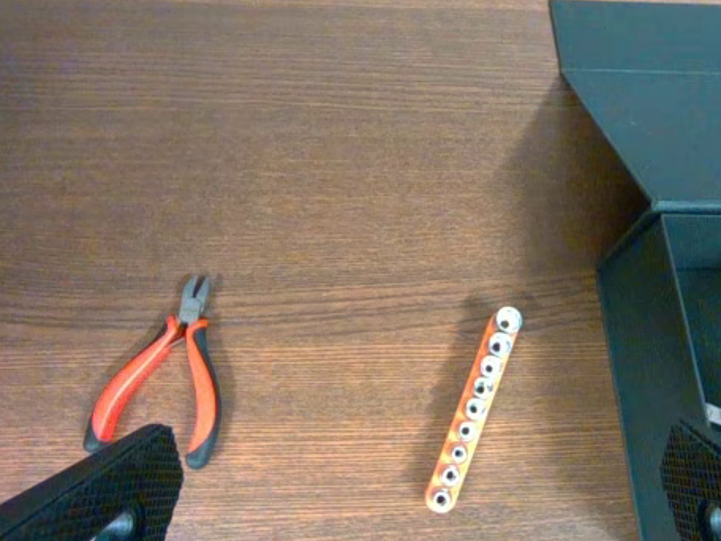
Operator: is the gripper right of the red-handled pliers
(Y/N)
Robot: Y.
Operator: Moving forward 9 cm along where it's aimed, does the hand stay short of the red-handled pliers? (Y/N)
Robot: Y.
